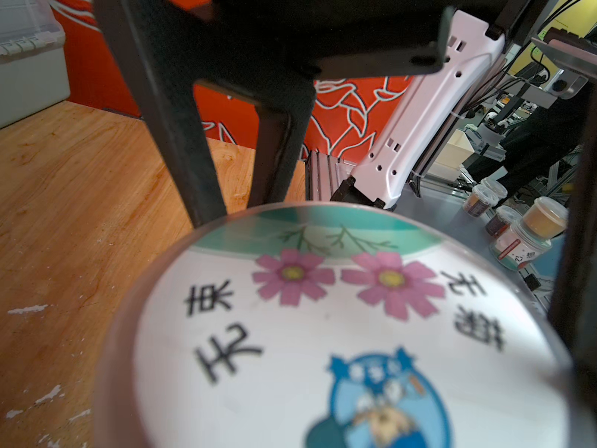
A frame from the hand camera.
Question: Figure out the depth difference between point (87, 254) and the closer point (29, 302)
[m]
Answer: 0.047 m

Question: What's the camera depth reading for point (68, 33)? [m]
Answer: 0.506 m

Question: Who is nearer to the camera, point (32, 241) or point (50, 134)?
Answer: point (32, 241)

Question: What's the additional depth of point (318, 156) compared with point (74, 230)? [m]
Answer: 0.282 m

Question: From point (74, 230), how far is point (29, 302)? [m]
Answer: 0.093 m

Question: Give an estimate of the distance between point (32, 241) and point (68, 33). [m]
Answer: 0.404 m

